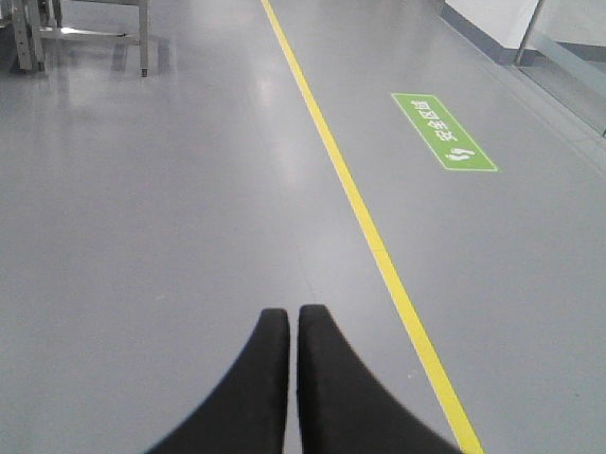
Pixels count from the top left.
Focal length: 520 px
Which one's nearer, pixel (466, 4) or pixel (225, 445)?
pixel (225, 445)
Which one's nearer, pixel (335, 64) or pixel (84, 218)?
pixel (84, 218)
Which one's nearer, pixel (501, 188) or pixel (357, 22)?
pixel (501, 188)
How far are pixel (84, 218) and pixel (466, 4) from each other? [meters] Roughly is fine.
3.3
